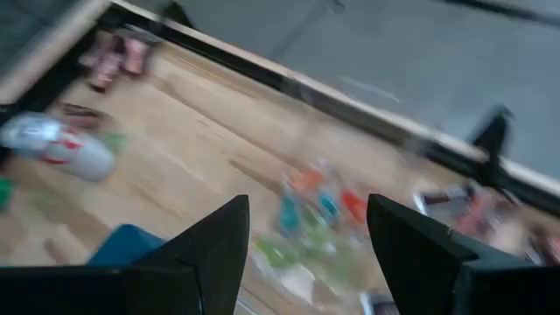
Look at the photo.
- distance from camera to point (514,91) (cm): 127
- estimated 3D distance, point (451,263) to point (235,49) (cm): 51
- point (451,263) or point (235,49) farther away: point (235,49)
